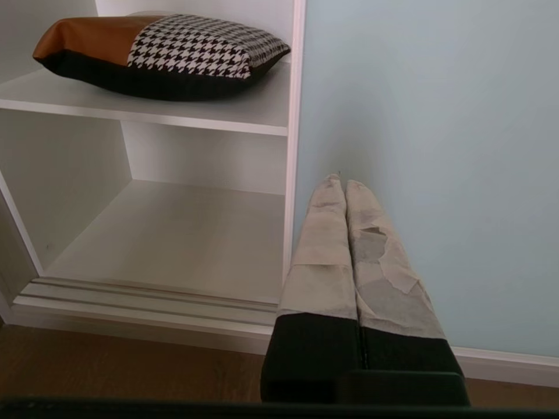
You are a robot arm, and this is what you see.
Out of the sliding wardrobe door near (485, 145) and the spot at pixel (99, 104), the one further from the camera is the spot at pixel (99, 104).
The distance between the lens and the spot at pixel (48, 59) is 68.9 cm.
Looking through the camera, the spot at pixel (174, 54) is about 66.6 cm away.
